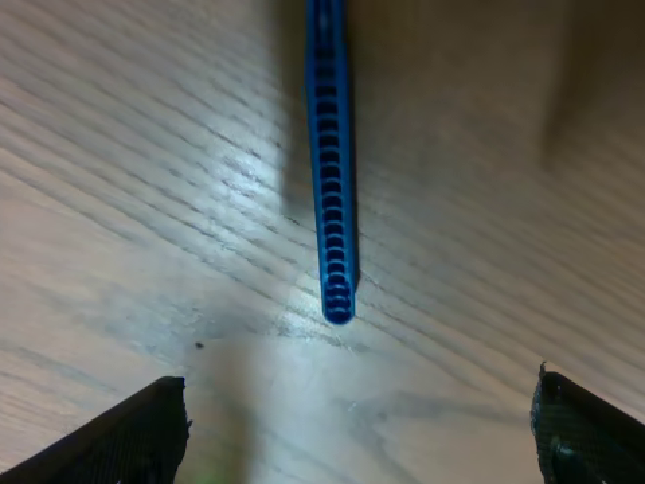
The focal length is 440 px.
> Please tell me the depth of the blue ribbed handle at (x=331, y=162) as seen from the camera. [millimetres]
122 millimetres, roughly.
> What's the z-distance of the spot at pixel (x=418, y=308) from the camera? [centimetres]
Maybe 15.2 centimetres.
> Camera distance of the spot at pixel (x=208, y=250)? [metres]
Its depth is about 0.149 metres.
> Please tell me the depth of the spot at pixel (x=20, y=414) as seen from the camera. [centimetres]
About 20.1 centimetres from the camera.
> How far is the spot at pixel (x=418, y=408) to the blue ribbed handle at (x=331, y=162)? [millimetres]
112 millimetres
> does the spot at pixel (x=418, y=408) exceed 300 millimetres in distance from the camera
No
